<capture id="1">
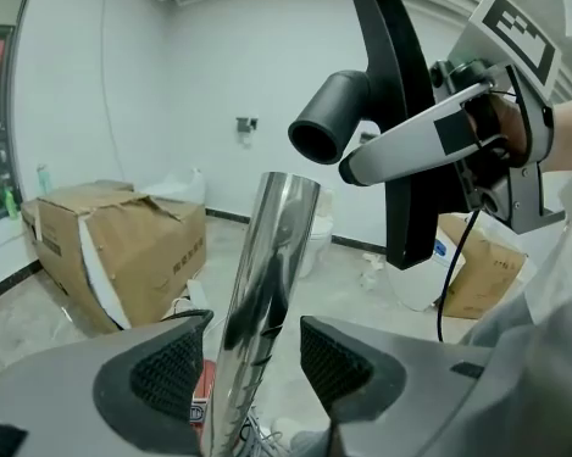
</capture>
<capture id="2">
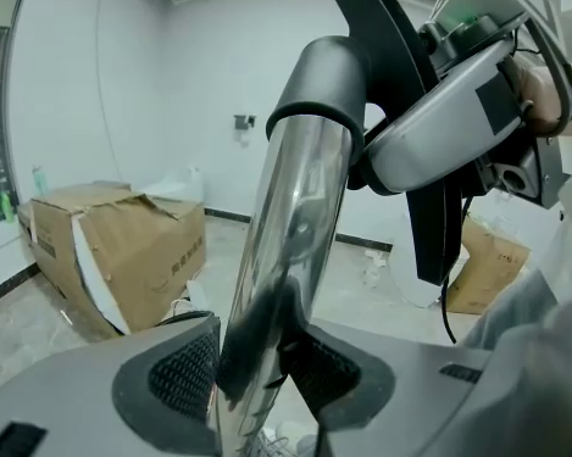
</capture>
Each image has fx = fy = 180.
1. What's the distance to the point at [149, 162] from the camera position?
1.55 m
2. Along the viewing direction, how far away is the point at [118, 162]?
1.22 m
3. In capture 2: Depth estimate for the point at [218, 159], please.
1.70 m
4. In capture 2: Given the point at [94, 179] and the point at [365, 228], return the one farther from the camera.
the point at [365, 228]
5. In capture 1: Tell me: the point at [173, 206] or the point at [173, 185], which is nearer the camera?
the point at [173, 206]
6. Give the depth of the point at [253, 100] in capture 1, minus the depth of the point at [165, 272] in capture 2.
0.73 m
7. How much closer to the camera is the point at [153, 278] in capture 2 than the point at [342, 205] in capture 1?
1.15 m
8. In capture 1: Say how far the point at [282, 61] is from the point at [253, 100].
0.45 m
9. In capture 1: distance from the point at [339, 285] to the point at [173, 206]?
1.30 m
